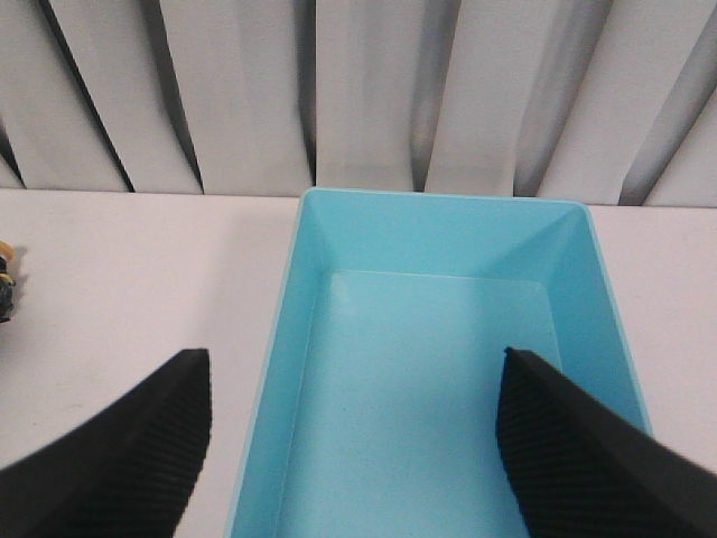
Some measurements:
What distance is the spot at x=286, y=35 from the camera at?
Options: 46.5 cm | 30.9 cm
46.5 cm
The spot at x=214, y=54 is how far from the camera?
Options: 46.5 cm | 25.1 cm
46.5 cm
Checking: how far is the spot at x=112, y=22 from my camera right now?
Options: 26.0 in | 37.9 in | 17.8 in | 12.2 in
17.8 in
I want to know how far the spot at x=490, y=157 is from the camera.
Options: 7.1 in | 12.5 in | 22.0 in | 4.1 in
22.0 in
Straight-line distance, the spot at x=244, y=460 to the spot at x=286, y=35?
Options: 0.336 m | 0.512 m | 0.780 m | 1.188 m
0.336 m
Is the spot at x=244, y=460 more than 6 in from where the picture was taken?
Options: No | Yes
Yes
